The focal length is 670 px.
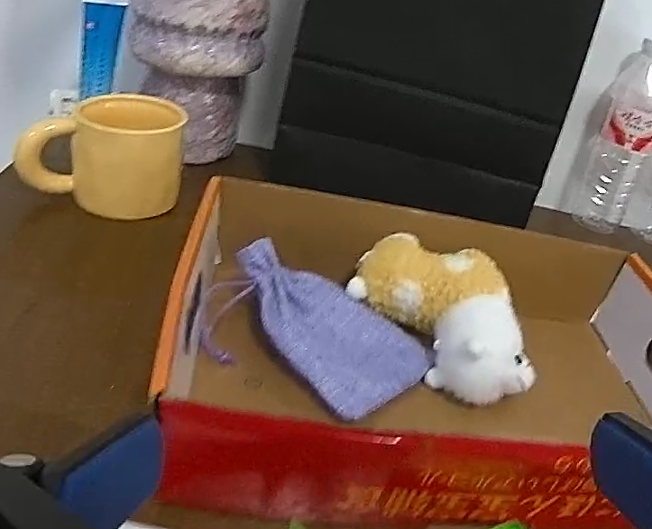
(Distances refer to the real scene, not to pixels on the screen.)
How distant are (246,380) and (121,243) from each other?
175 millimetres

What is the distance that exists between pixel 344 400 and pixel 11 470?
291mm

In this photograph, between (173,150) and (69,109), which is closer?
(173,150)

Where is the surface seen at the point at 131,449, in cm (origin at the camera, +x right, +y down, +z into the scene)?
(-3.8, 3.5, 12.3)

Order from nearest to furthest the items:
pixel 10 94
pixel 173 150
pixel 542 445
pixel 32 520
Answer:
1. pixel 32 520
2. pixel 542 445
3. pixel 173 150
4. pixel 10 94

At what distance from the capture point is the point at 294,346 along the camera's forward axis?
0.393 metres

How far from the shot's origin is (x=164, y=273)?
1.560 feet

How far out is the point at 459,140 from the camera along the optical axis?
0.598 m

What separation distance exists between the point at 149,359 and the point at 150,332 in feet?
0.088

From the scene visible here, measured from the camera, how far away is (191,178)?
2.036 ft

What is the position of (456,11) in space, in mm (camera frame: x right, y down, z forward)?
(110, -218, 545)

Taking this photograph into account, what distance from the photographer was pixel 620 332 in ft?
1.599

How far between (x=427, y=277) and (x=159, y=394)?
221mm

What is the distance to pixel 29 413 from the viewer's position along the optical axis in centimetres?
33.4

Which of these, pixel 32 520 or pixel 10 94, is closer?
pixel 32 520

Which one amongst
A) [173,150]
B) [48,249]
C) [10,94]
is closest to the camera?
[48,249]

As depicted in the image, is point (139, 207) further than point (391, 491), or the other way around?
point (139, 207)

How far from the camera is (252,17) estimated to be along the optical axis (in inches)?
23.13

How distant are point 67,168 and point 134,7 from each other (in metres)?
0.163

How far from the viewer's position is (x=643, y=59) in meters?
0.640

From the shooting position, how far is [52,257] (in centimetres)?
46.3

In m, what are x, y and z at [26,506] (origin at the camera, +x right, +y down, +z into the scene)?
(-0.041, 0.033, 0.081)

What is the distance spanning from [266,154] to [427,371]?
0.371 m
